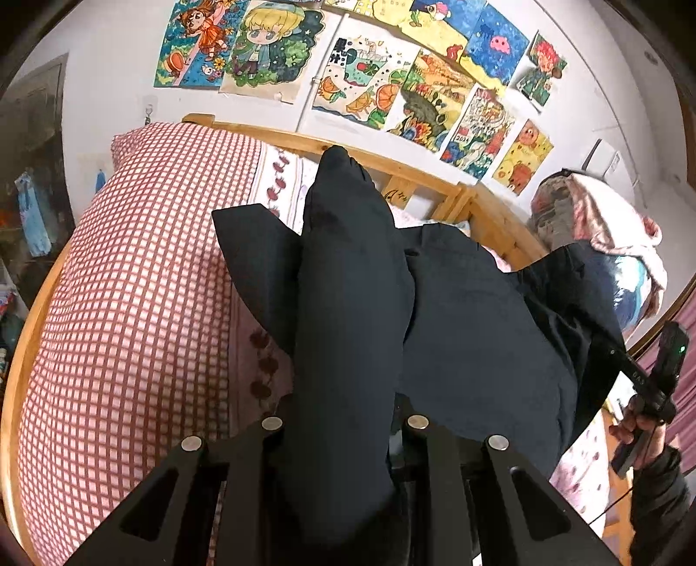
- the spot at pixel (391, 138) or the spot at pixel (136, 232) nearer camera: The spot at pixel (136, 232).
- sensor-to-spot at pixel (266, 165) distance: 316 mm.
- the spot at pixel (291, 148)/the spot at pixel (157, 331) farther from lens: The spot at pixel (291, 148).
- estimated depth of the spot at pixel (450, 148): 879 mm.
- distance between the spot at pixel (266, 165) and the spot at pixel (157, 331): 258 mm.
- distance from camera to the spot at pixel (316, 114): 727 mm.
